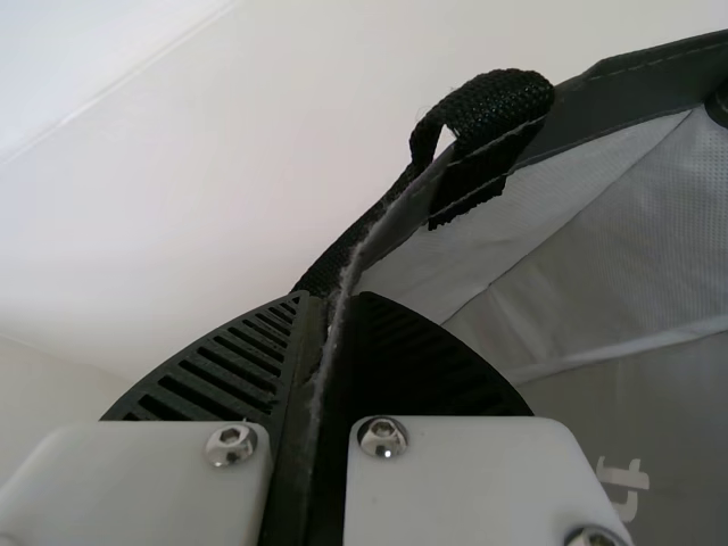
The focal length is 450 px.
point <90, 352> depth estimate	0.642m.
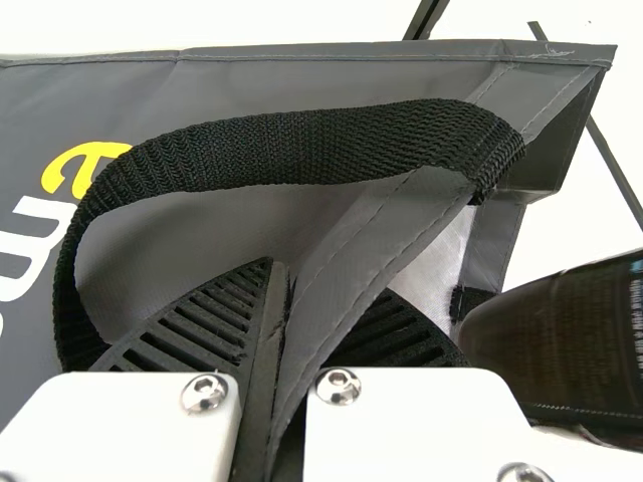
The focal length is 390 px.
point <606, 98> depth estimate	0.504m.
